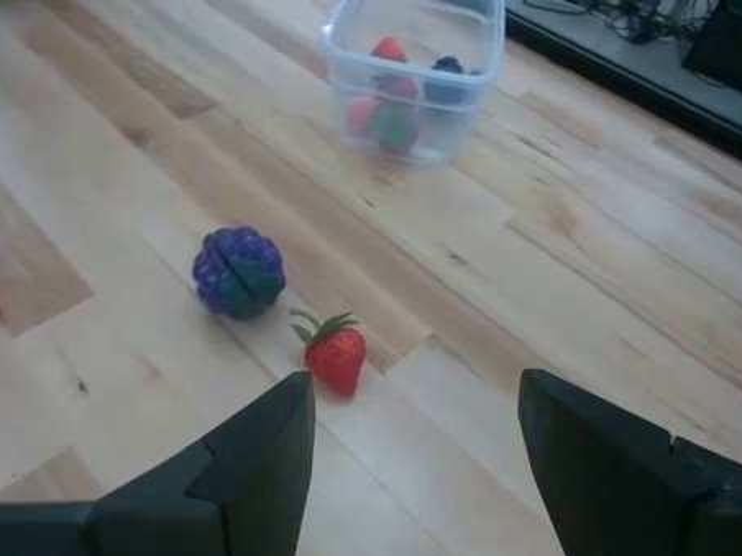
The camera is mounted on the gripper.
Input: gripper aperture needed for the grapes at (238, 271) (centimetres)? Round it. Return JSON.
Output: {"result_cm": 5}
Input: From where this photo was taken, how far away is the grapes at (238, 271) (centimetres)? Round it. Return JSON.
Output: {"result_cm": 27}
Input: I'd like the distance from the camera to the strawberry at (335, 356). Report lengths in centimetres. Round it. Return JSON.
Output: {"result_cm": 27}
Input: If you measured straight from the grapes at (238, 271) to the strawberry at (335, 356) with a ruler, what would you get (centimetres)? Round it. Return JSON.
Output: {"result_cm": 7}
